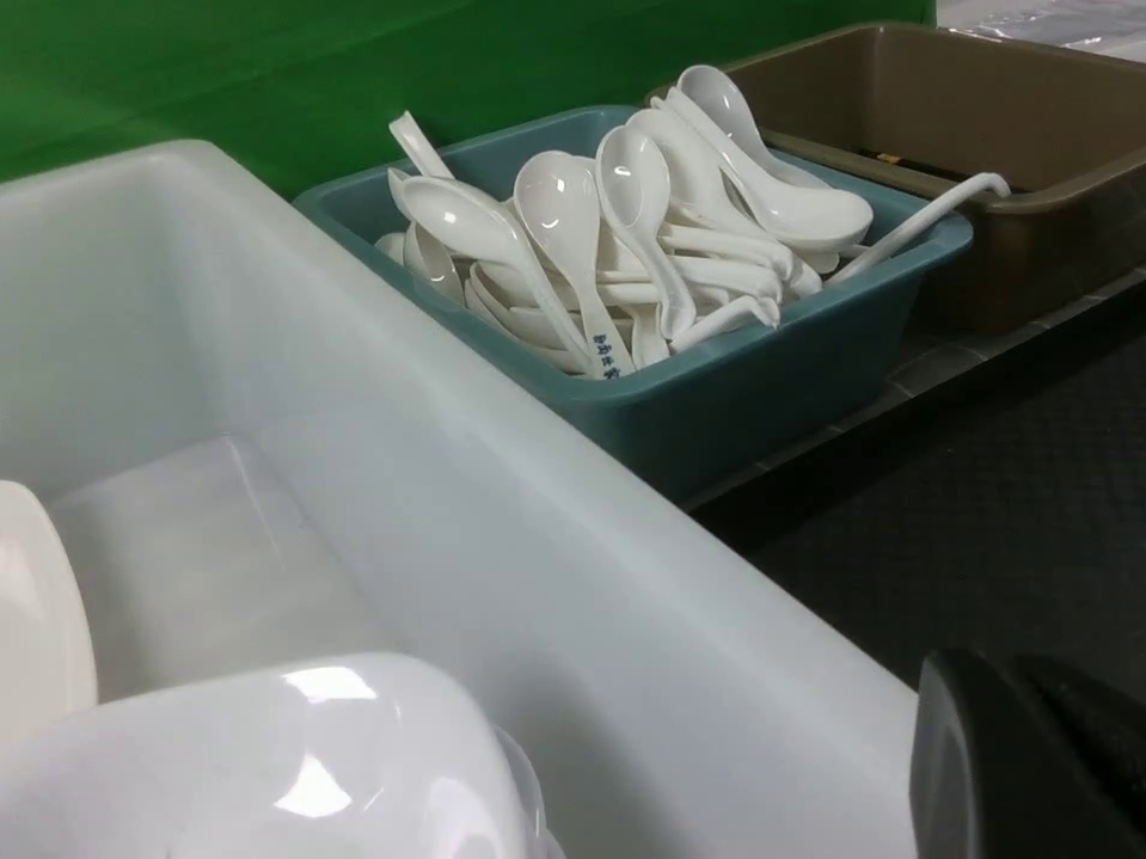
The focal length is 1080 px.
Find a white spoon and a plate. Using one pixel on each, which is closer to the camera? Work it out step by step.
White spoon: pixel (633, 170), depth: about 54.7 cm
Plate: pixel (325, 759), depth: about 25.6 cm
Comparison: 25.6 < 54.7
Closer to the camera: plate
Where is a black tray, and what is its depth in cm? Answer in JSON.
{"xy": [1090, 510], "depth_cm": 44.6}
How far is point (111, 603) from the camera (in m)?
0.461
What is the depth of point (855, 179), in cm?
54.7
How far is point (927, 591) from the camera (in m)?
0.416
